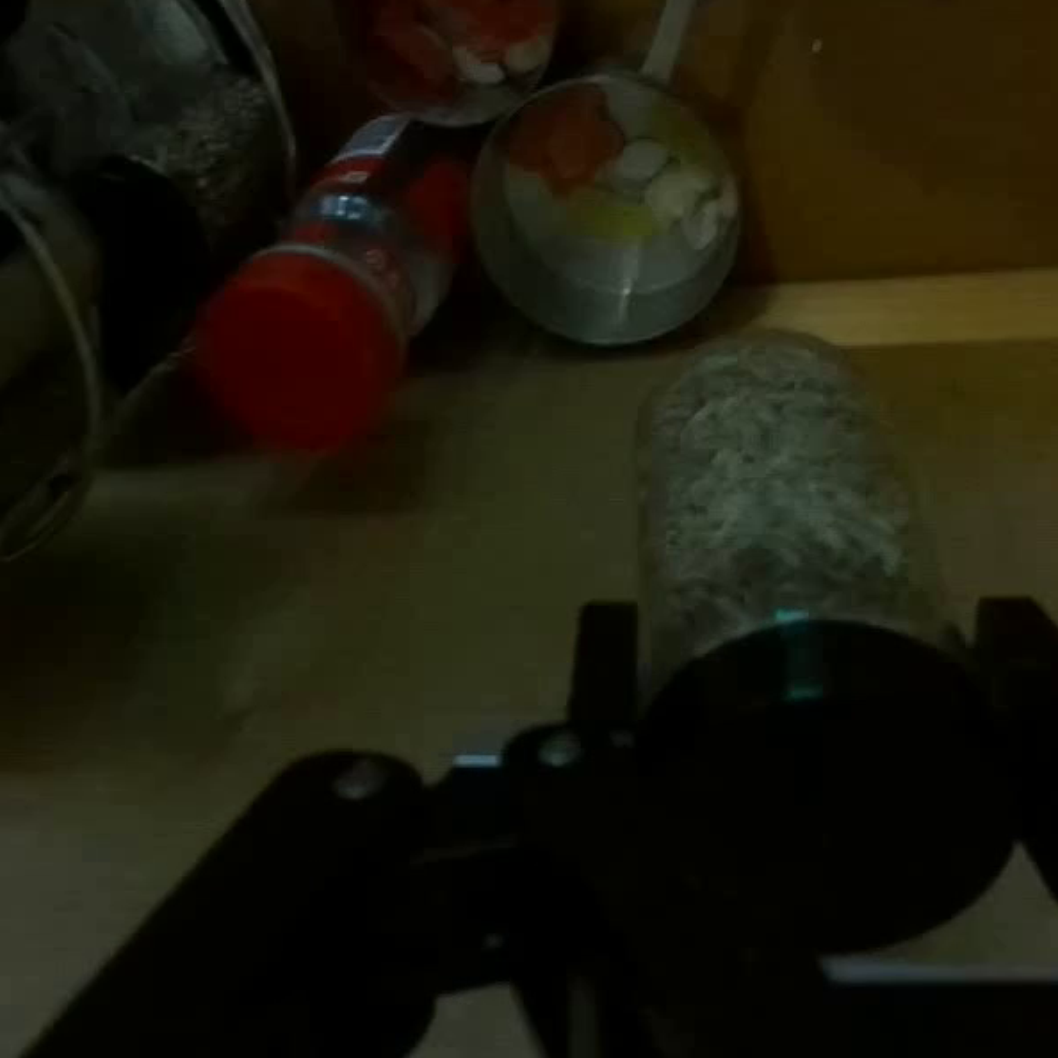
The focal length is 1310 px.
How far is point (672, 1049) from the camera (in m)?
0.08
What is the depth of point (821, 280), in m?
0.47
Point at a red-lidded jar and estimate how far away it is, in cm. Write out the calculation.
Position in the image: (309, 325)
Edges: (286, 228), (412, 337)
Apparent span = sqrt((412 - 286)^2 + (337 - 228)^2) = 167 px
True span ≈ 4.8 cm
Distance from the camera = focal length * true span / apparent span = 1310 * 4.8 / 167 = 37.7 cm
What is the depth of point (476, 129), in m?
0.44
